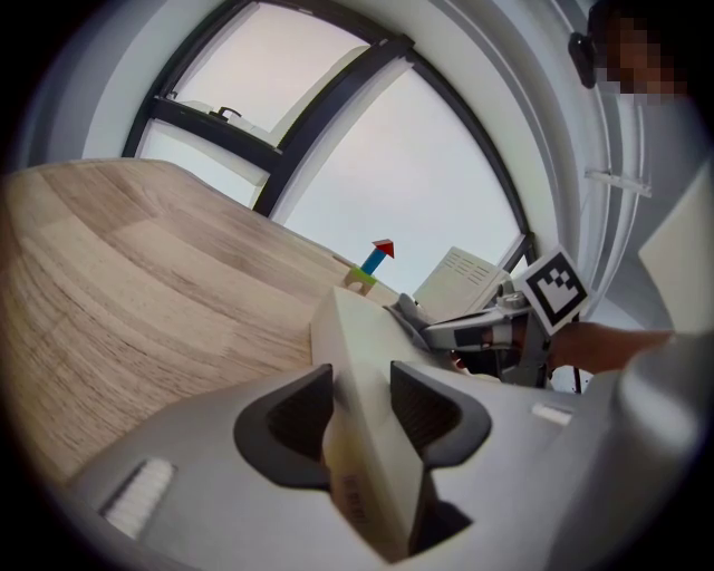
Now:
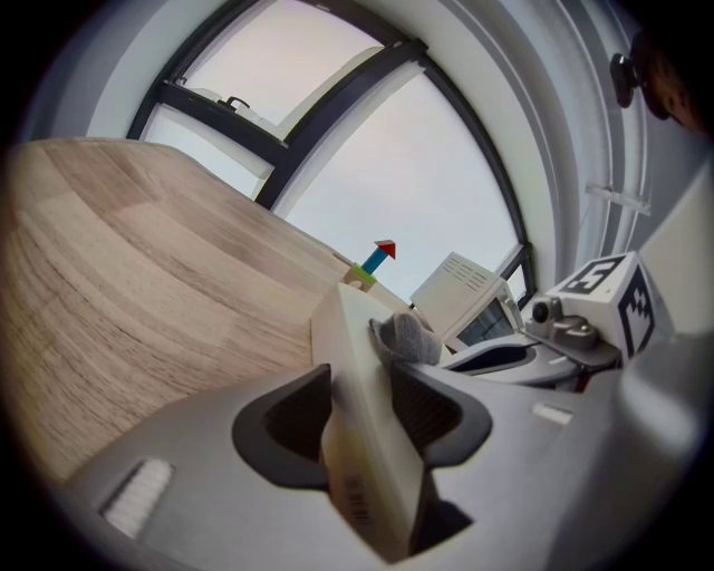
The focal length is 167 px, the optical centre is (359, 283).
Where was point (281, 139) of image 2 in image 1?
[275, 146]
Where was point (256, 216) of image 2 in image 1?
[253, 225]
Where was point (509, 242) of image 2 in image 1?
[510, 233]
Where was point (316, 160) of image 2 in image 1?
[311, 163]
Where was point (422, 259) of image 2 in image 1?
[423, 255]
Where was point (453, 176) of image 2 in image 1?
[450, 170]
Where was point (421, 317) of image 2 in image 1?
[424, 314]
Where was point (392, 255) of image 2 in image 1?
[390, 255]
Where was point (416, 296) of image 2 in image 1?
[419, 293]
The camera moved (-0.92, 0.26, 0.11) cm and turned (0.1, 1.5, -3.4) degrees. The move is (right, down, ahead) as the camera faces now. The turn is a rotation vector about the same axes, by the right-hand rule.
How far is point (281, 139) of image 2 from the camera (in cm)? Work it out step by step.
In image 1: (275, 146)
Lens distortion: too large to triangulate
Depth by eye ~ 52.1 cm
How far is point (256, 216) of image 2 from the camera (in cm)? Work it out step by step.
In image 1: (253, 225)
Lens distortion: too large to triangulate
Depth by eye ~ 30.9 cm
